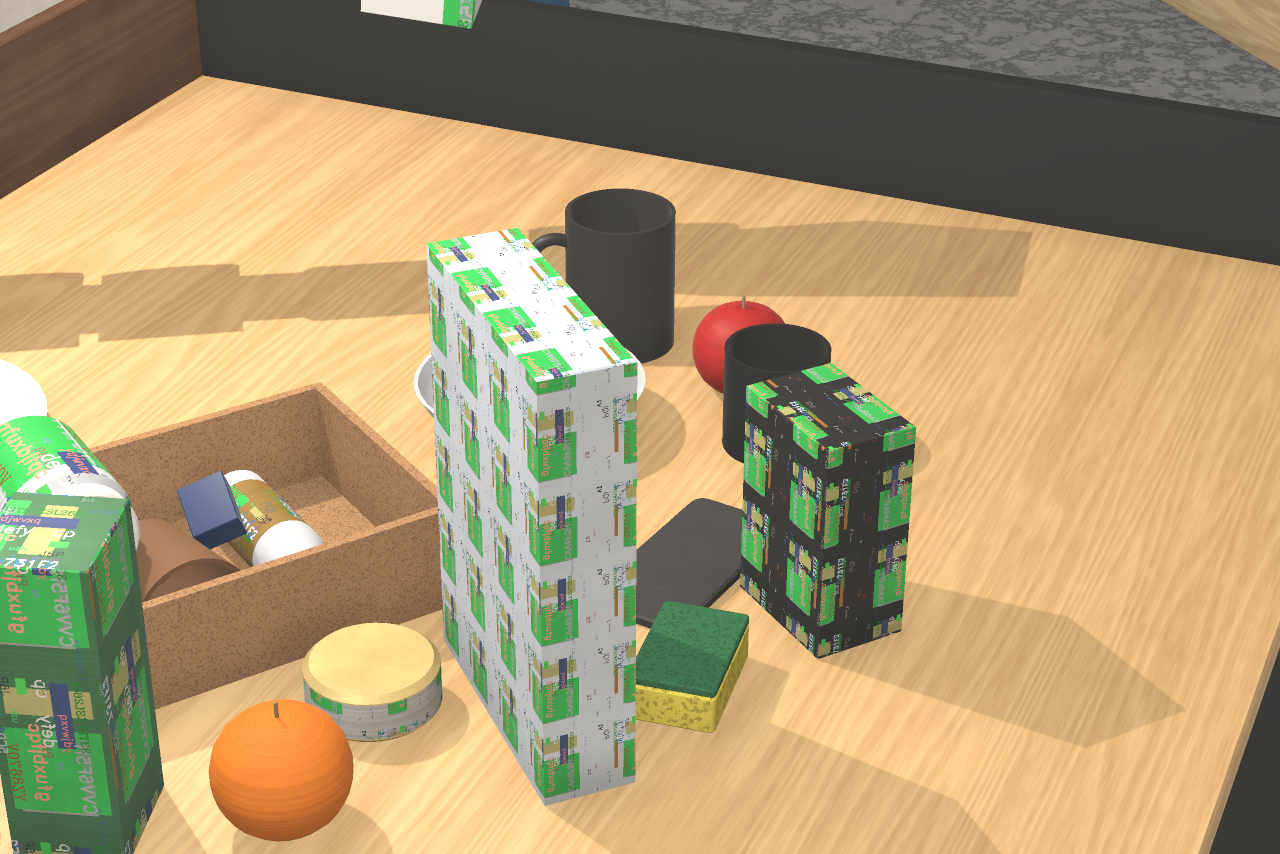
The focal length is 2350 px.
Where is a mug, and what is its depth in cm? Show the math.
Location: (623, 264)
Opposite edges: (578, 197), (673, 304)
Size in the image = sqrt((673 - 578)^2 + (304 - 197)^2) = 143 px
Real size ≈ 11.5 cm
Depth = focal length * real size / size in the image = 2350 * 11.5 / 143 = 189.0 cm
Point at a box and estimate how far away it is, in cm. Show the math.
Location: (826, 508)
Opposite edges: (823, 656), (832, 364)
Size in the image = sqrt((832 - 823)^2 + (656 - 364)^2) = 292 px
Real size ≈ 18.8 cm
Depth = focal length * real size / size in the image = 2350 * 18.8 / 292 = 151.3 cm
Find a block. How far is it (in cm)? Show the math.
Location: (211, 511)
Opposite edges: (200, 480), (223, 543)
Size in the image = sqrt((223 - 200)^2 + (543 - 480)^2) = 67 px
Real size ≈ 4.6 cm
Depth = focal length * real size / size in the image = 2350 * 4.6 / 67 = 161.3 cm
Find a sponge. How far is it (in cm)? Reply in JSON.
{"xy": [690, 665], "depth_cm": 144.6}
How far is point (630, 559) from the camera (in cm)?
131.9
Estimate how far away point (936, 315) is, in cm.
193.1
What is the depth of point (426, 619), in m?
1.547
